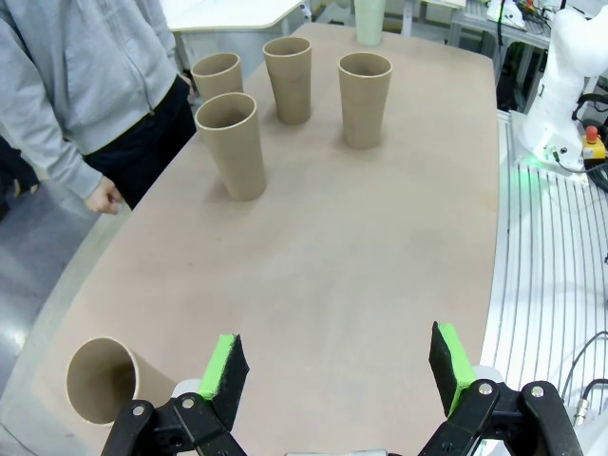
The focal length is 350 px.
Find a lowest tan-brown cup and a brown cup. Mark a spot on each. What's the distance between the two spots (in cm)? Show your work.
Lowest tan-brown cup: at (108, 375), depth ≈ 30.5 cm
Brown cup: at (241, 176), depth ≈ 51.1 cm
Difference in the image plane ≈ 26.5 cm
Depth difference = 51.1 - 30.5 = 20.6 cm
Total distance = √(difference in the image plane² + depth difference²) = √(26.5² + 20.6²) = 33.6 cm
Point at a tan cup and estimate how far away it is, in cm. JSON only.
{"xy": [357, 106], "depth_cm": 53.4}
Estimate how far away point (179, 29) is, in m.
1.124
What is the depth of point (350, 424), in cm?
36.4
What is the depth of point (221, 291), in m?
0.474
